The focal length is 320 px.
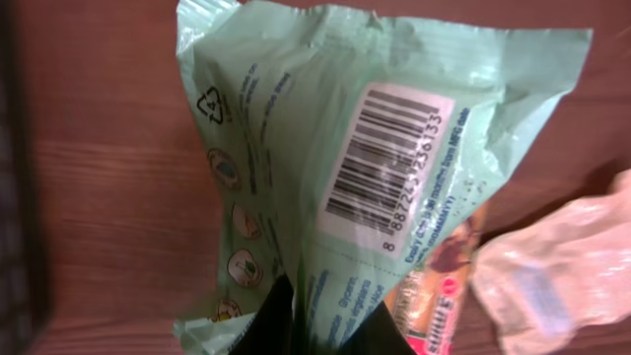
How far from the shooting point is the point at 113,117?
0.991ft

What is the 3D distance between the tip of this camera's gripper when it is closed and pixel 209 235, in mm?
246

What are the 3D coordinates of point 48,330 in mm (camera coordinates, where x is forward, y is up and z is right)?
(305, -146, -258)

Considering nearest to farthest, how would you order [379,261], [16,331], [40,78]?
[379,261], [16,331], [40,78]

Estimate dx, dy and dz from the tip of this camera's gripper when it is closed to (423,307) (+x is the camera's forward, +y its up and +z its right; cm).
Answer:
(21.6, -9.2, 10.5)

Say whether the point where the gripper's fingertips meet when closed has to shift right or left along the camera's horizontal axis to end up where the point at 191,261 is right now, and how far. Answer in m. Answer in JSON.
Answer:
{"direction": "left", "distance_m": 0.123}

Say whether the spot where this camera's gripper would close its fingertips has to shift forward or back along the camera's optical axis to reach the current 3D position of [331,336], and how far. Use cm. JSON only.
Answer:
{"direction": "back", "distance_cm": 3.2}

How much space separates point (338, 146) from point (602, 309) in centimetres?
44.6

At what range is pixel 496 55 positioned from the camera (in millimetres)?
102

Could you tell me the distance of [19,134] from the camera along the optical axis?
293 mm

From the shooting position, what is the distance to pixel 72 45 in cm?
29.5

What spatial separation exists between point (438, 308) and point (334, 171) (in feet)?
0.987

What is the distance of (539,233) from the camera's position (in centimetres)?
32.1

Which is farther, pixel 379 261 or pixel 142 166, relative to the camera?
pixel 142 166

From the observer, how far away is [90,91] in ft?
0.980

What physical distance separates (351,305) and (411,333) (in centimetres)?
29.6

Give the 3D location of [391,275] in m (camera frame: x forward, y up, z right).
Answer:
(0.061, -0.019, 0.014)

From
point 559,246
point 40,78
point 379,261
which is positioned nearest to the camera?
point 379,261

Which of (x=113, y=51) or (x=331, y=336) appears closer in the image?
(x=331, y=336)

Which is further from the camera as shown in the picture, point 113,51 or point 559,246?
point 559,246

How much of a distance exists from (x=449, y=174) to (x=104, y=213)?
33.7 centimetres

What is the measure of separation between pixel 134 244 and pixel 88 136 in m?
0.111

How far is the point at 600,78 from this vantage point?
1.156 feet

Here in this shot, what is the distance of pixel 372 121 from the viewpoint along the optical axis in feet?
0.211

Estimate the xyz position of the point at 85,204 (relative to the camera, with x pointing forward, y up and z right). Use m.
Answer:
(0.303, -0.025, -0.221)

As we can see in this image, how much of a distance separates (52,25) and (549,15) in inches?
19.66

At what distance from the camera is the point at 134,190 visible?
0.307 metres
